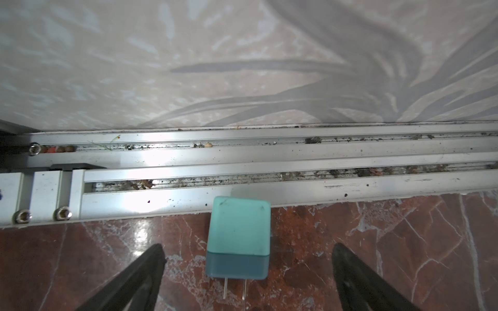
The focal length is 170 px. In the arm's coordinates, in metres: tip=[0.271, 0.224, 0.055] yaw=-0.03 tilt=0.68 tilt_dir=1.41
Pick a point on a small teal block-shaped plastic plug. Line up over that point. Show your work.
Small teal block-shaped plastic plug: at (239, 236)
Going straight down, the gripper lands at: (243, 245)
Gap right in the image ≈ -0.002 m
Gap up in the image ≈ 0.005 m
Image right, in the arm's axes = (cos(yaw), sin(yaw)) = (cos(-0.03), sin(-0.03)) = (1.000, -0.030)
Image up, in the arm's axes = (-sin(yaw), cos(yaw)) = (0.030, 1.000)
Move = gap right · image right + gap up · image up = -0.002 · (1.000, -0.030) + 0.005 · (0.030, 1.000) = (-0.002, 0.005) m
New position = tip + move = (0.271, 0.224) + (-0.002, 0.005) = (0.269, 0.229) m
Distance to move = √((-0.002)² + 0.005²) = 0.005 m
Lined up to begin with (within 0.02 m)? 0.005 < 0.02, so yes
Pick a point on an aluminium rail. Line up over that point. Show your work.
Aluminium rail: at (296, 161)
Going straight down, the gripper lands at: (243, 245)
Gap right in the image ≈ 0.055 m
Gap up in the image ≈ 0.059 m
Image right, in the arm's axes = (cos(yaw), sin(yaw)) = (cos(-0.03), sin(-0.03)) = (1.000, -0.030)
Image up, in the arm's axes = (-sin(yaw), cos(yaw)) = (0.030, 1.000)
Move = gap right · image right + gap up · image up = 0.055 · (1.000, -0.030) + 0.059 · (0.030, 1.000) = (0.057, 0.057) m
New position = tip + move = (0.271, 0.224) + (0.057, 0.057) = (0.328, 0.281) m
Distance to move = √(0.057² + 0.057²) = 0.081 m
Lined up to begin with (within 0.02 m)? 0.081 ≥ 0.02, so no
